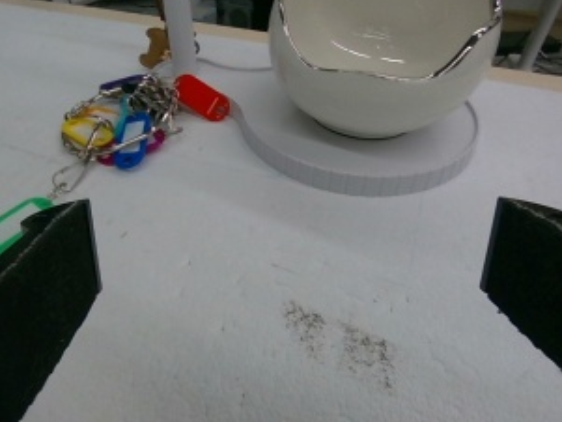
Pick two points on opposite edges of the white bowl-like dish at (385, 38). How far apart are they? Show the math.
True size ≈ 12.1 cm
Edges: (271, 56), (491, 56)
Size in the image = 491 − 271 = 220 px
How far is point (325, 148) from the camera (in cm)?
25.8
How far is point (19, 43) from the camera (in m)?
0.432
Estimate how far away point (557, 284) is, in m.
0.074
